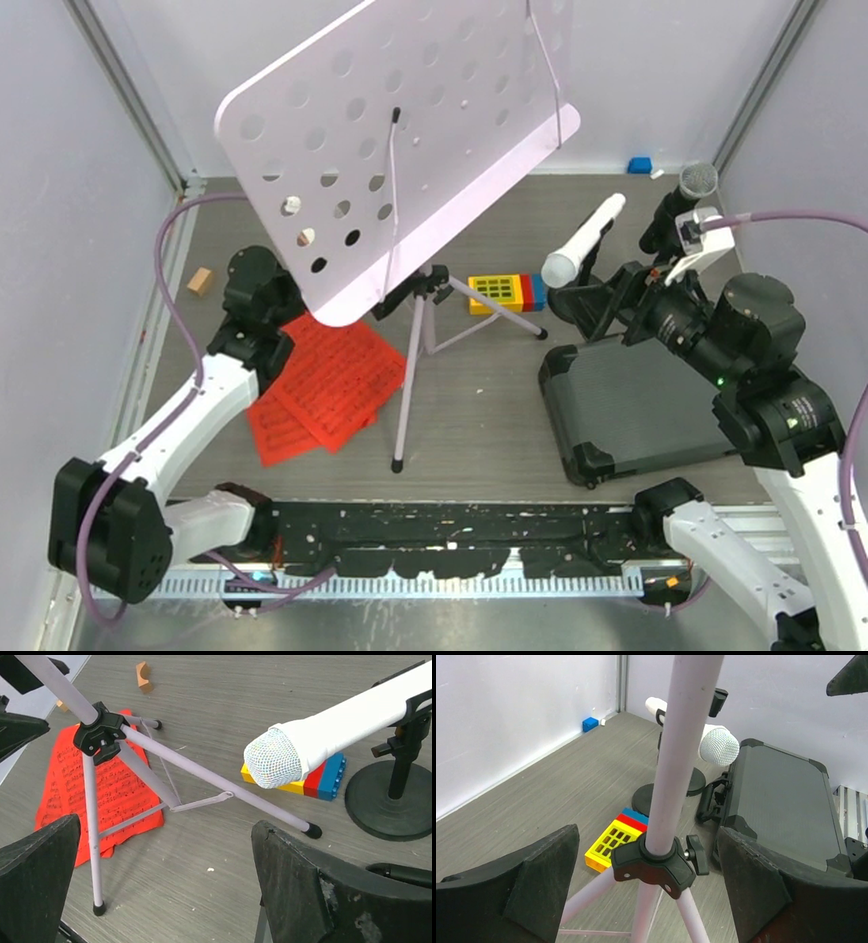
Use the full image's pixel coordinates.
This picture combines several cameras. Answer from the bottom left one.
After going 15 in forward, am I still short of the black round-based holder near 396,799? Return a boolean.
False

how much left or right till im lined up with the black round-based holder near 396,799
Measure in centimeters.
Right by 29.7 cm

